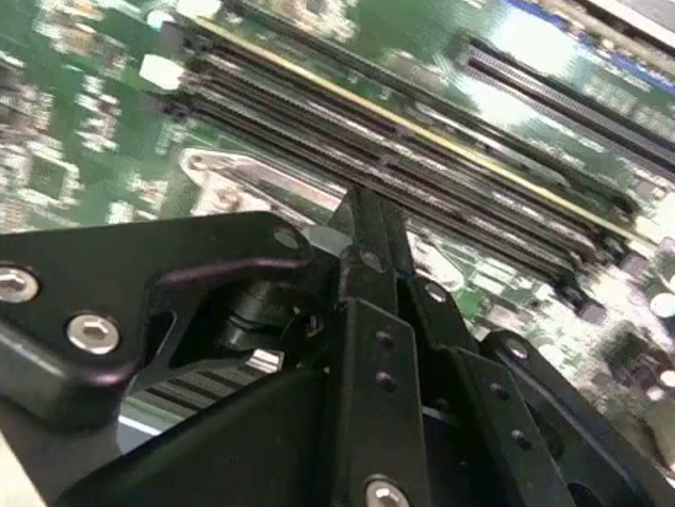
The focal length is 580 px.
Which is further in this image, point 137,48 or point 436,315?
point 137,48

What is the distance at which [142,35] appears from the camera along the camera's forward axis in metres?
0.171

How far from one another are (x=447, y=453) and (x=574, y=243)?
0.122 metres

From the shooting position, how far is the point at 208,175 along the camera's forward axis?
0.615 feet

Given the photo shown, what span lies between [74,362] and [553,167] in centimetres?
15.1

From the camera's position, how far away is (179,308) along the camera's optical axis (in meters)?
0.095

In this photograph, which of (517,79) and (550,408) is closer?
(550,408)

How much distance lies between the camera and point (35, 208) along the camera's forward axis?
20.3 centimetres

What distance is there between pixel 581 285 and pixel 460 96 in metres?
0.073

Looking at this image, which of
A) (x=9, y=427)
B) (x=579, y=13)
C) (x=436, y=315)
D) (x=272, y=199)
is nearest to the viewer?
(x=9, y=427)

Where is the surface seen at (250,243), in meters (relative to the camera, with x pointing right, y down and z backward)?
(-0.016, -0.002, -0.107)

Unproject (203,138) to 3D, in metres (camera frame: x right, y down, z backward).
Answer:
(-0.043, -0.037, -0.186)

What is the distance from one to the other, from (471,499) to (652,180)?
0.138 m

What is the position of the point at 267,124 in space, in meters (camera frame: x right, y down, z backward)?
(-0.022, -0.041, -0.181)

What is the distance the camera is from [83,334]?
71 mm

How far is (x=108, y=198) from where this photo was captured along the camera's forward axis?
7.83 inches

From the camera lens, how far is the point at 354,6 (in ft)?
0.532

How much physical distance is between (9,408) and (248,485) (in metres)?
0.031

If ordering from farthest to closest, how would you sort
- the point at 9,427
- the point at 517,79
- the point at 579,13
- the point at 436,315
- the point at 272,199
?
the point at 272,199 → the point at 517,79 → the point at 436,315 → the point at 579,13 → the point at 9,427

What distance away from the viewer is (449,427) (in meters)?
0.094

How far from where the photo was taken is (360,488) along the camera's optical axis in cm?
6.5

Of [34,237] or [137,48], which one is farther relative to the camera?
[137,48]

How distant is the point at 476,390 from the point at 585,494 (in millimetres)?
30
